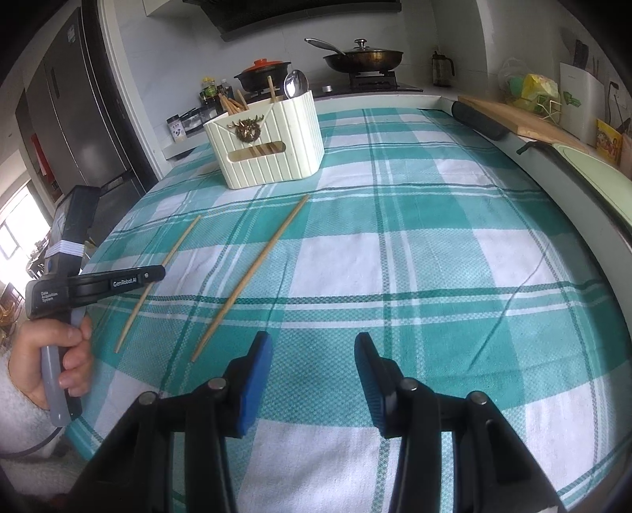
Need depth of the spoon seen at (296, 85) from the camera.
A: 632 mm
B: 316 mm
-> B
Depth of the spot at (257, 466) from the viewer?
A: 111 mm
B: 48 mm
C: 32 mm
D: 73 mm
-> A
Which of the holder seen at (268, 145) and the spot at (331, 133) is the camera farther from?
A: the spot at (331, 133)
B: the holder seen at (268, 145)
-> A
How much distance lies between the spoon seen at (296, 85) and the holder seen at (268, 145), point to point?
A: 257 mm
B: 135 mm
-> B
Quick check: how far is the spot at (382, 382) from the spot at (420, 393)? Measure in mm.
-> 15 mm
Is the spot at (382, 382) more distant from the camera than 200 mm?
A: No
B: Yes
-> A
